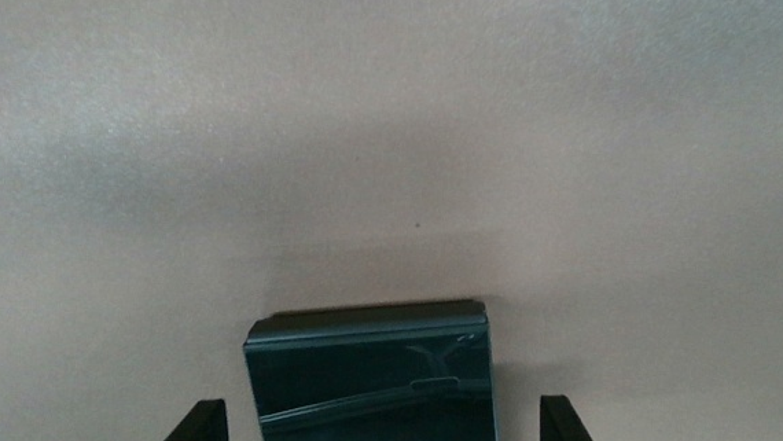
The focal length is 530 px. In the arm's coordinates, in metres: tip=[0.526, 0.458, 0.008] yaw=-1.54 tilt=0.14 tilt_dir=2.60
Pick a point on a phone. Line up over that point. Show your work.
Phone: at (375, 425)
Spot straight below the gripper: (384, 407)
Gap right in the image: about -0.002 m
Gap up in the image: about -0.001 m
Image right, in the arm's axes = (cos(yaw), sin(yaw)) = (cos(-1.54), sin(-1.54)) = (0.031, -1.000)
Image up, in the arm's axes = (-sin(yaw), cos(yaw)) = (1.000, 0.031)
Move = gap right * image right + gap up * image up = -0.002 * (0.031, -1.000) + (-0.001) * (1.000, 0.031) = (-0.001, 0.002) m
Goal = tip + move = (0.526, 0.458) + (-0.001, 0.002) = (0.525, 0.460) m
Length of the move = sqrt((-0.001)^2 + 0.002^2) = 0.002 m
Lined up before moving (within 0.02 m)? 0.002 < 0.02, so yes
